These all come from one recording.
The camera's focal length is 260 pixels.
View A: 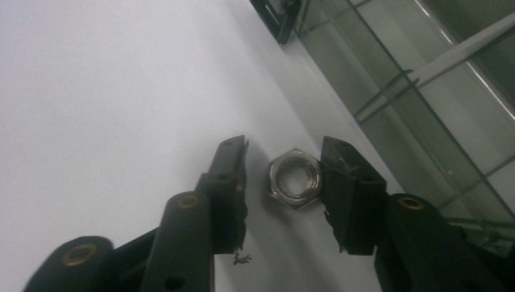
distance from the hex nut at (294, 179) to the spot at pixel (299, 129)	0.022 m
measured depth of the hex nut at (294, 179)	0.108 m
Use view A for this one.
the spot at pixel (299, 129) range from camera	0.114 m
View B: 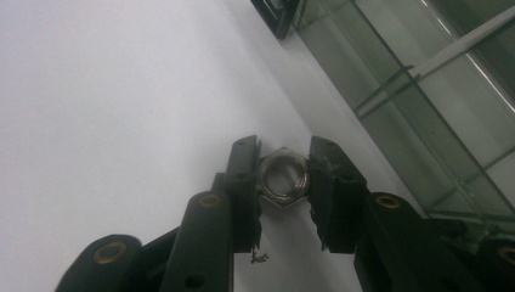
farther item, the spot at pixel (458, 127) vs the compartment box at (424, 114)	the spot at pixel (458, 127)
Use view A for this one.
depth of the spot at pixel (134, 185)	0.109 m
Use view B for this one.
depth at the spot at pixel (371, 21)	0.123 m
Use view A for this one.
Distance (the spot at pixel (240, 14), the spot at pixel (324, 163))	0.084 m
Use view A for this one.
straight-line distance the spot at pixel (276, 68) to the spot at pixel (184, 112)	0.046 m
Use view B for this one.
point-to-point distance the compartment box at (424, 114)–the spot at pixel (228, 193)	0.060 m
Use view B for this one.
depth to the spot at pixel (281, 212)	0.102 m
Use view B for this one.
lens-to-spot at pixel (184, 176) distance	0.110 m
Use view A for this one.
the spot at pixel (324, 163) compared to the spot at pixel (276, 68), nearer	the spot at pixel (324, 163)
